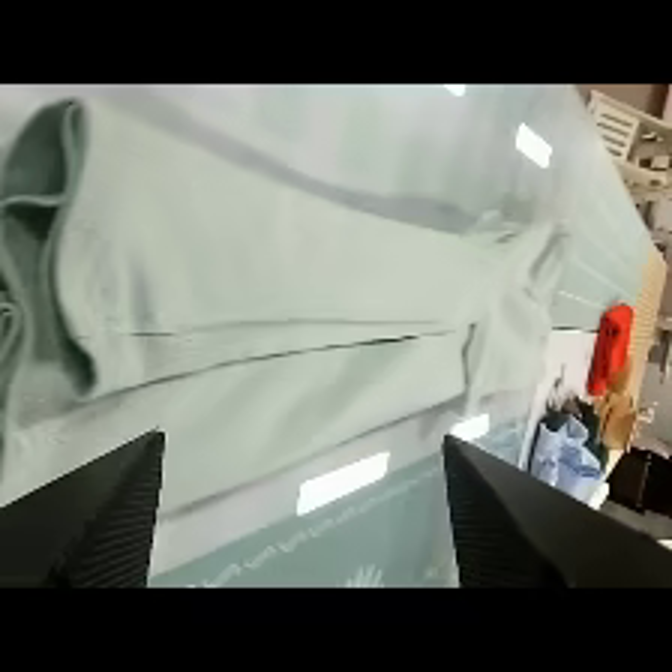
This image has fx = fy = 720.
Input: what is distance of the spot at column 460, row 238 to the camera
I need it in centimetres. Number only.
Output: 55.0
Input: what is distance of the spot at column 397, row 136 to the camera
I need it in centimetres. Number only.
Output: 41.5
Input: what is distance of the spot at column 415, row 403 to the camera
I need it in centimetres. Number only.
Output: 54.6
Input: what is distance of the spot at column 463, row 274 to the camera
I need it in centimetres. Number only.
Output: 57.5
Input: what is distance of the spot at column 532, row 262 to the camera
I need it in centimetres. Number only.
Output: 75.8
Input: what is distance of the spot at column 340, row 310 to the camera
I need it in centimetres. Number only.
Output: 40.6
Input: The spot at column 583, row 403 — depth (centimetres)? Number only.
Output: 126.6
Input: What is the direct line distance between the spot at column 463, row 274 and the spot at column 397, row 136 (centimetres)? Number only.
Output: 18.6
